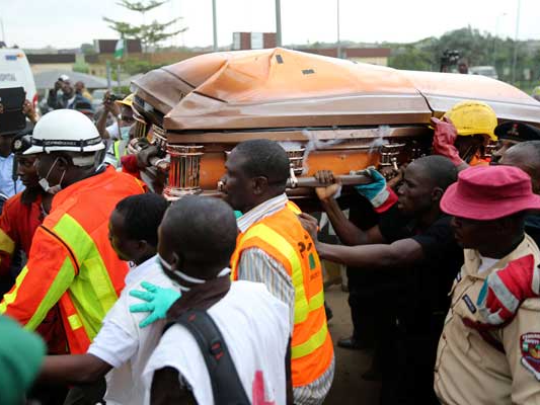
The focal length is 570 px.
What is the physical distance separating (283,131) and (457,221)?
1.09 metres

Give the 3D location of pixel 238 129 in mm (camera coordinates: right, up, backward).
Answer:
(-154, 361, -2816)

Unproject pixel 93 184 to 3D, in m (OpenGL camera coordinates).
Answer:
(-0.81, 0.08, -2.66)

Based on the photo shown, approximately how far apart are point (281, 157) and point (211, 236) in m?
0.75

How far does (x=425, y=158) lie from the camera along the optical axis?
2.79 metres

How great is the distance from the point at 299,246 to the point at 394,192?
1077mm

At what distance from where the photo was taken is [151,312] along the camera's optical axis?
1.69 metres

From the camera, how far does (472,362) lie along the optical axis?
2030 millimetres

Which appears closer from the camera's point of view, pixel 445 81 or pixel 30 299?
pixel 30 299

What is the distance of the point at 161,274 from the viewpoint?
1.87m

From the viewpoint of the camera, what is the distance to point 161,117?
3350 mm

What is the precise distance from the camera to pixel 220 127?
2.78 metres

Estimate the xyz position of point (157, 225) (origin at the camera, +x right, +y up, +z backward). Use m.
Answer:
(-0.42, -0.08, -2.13)

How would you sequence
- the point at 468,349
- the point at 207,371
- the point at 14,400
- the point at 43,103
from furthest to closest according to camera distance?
1. the point at 43,103
2. the point at 468,349
3. the point at 207,371
4. the point at 14,400

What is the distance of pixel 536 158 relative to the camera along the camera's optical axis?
2.33 meters

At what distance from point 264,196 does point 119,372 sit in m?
0.85

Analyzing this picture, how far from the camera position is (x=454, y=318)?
2169mm

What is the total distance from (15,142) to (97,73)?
128 ft

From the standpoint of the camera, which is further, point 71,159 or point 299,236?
point 71,159

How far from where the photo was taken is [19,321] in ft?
7.30

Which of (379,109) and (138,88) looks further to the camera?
(138,88)

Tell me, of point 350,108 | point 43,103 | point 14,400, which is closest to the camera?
point 14,400

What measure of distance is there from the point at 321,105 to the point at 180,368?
1.84 m
